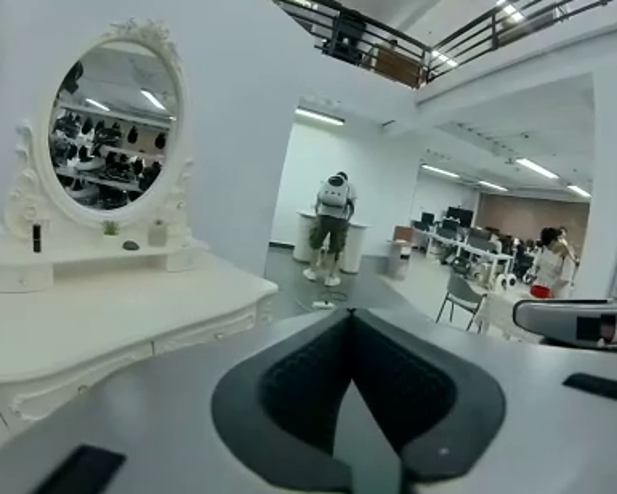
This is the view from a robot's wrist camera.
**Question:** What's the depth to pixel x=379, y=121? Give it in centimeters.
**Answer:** Roughly 359.0 cm

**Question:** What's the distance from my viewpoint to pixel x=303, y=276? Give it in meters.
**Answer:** Roughly 3.272 m

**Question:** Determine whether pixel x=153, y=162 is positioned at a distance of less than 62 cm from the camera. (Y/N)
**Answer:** N

